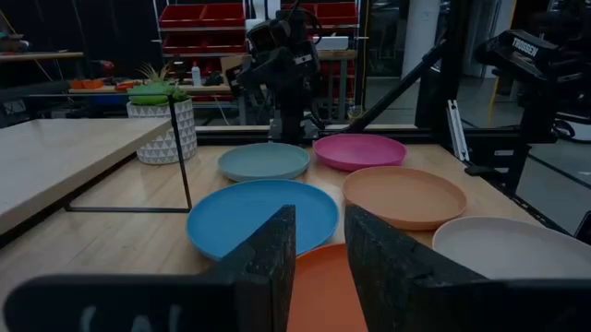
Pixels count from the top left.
**How much distance separates the camera from the point at x=495, y=23?**
~142.4 in

**How much distance separates the camera from the point at x=136, y=57?**
~139.8 in

**How much distance separates the camera from the point at x=306, y=297?**
~11.4 in

**How much distance separates the camera from the point at x=69, y=254?**
~14.4 in

**How much distance separates the camera from the point at x=360, y=282?**
~3.5 in

**How much distance separates the camera from the point at x=379, y=158?**
~25.0 in

